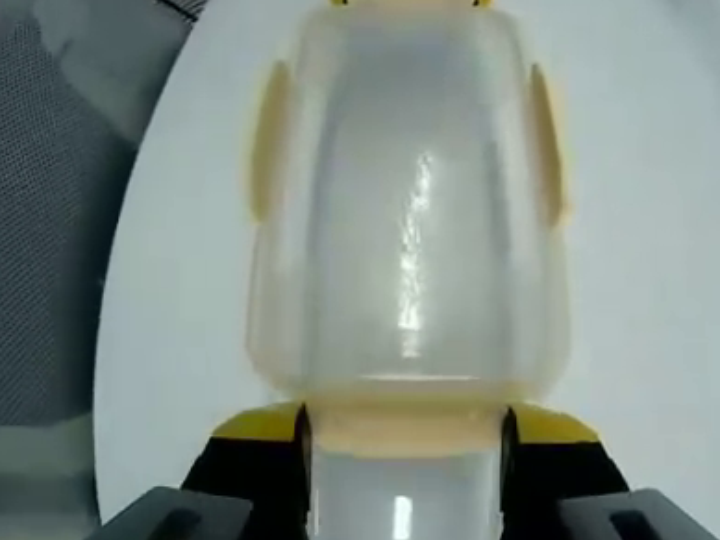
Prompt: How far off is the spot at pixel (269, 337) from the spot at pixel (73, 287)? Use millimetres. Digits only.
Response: 176

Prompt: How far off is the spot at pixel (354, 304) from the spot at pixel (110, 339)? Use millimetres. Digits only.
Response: 176

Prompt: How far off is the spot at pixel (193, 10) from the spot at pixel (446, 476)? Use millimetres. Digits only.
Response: 685

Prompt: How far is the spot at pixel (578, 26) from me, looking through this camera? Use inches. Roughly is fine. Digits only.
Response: 10

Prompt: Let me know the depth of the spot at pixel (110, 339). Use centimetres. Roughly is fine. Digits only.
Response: 23

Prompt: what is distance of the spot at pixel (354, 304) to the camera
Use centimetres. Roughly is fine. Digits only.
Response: 19

